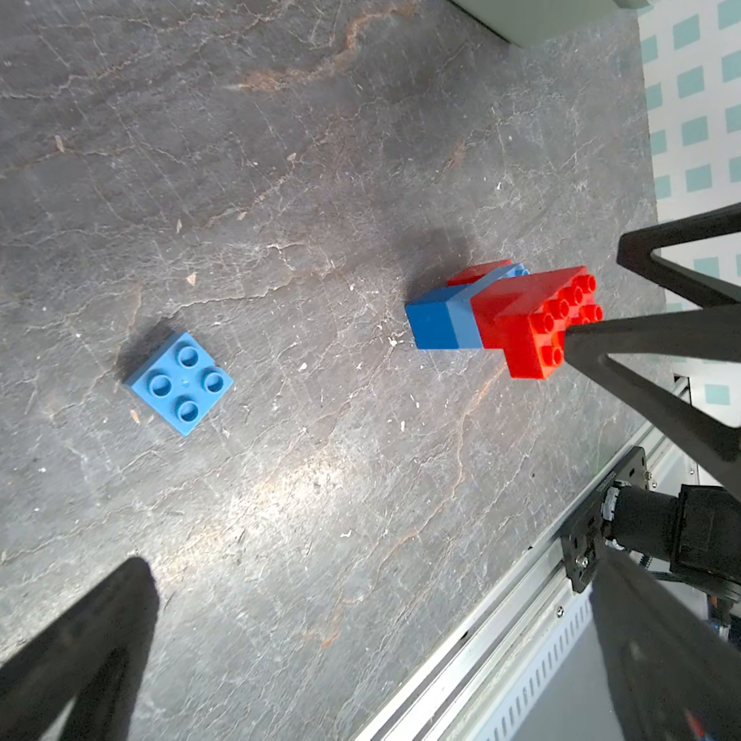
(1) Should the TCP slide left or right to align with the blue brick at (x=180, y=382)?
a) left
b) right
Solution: a) left
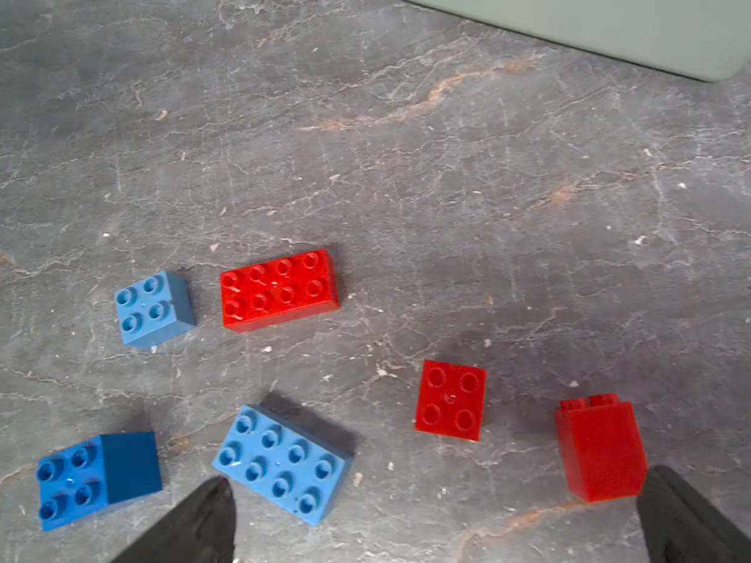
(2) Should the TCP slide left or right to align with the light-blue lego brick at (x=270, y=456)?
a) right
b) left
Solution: b) left
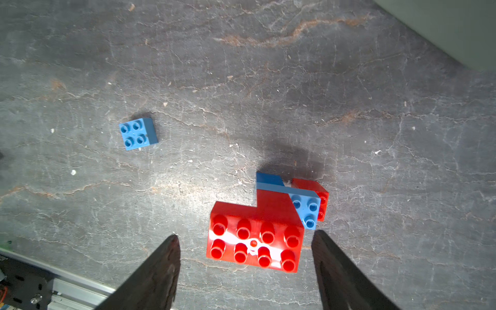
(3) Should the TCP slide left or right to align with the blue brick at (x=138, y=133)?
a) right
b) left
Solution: b) left
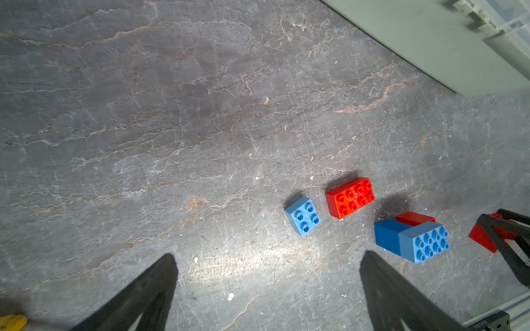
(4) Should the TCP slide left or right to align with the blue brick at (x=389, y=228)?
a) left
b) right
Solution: b) right
